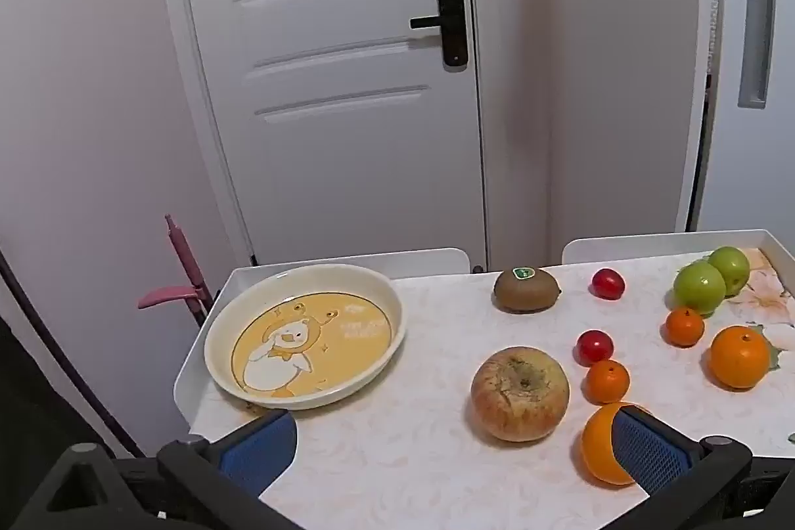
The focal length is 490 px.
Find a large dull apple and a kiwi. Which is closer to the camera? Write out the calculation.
Large dull apple: pixel (520, 395), depth ≈ 32.8 cm
Kiwi: pixel (527, 291), depth ≈ 46.5 cm
Depths: 32.8 < 46.5
Closer: large dull apple
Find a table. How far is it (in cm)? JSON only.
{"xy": [408, 470], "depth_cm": 34.5}
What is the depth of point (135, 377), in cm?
88.5
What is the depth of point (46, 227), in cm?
62.9
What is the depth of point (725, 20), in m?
0.424
